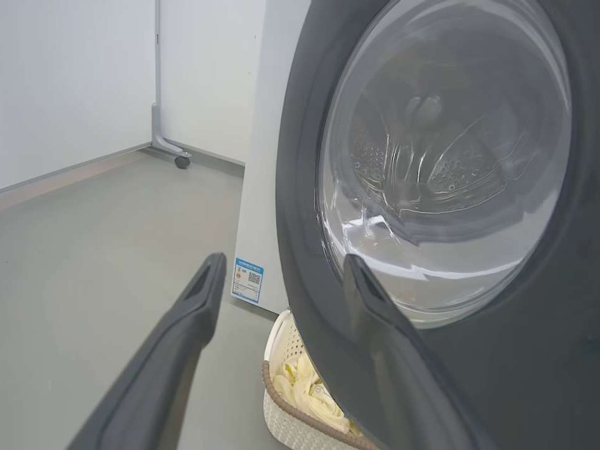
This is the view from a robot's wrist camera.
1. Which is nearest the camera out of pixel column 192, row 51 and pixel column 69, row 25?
Pixel column 69, row 25.
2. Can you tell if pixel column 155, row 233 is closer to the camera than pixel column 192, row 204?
Yep.
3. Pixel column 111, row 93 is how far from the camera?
0.991 m.
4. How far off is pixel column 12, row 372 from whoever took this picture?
0.478 m.
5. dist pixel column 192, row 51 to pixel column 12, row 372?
1.065 m.
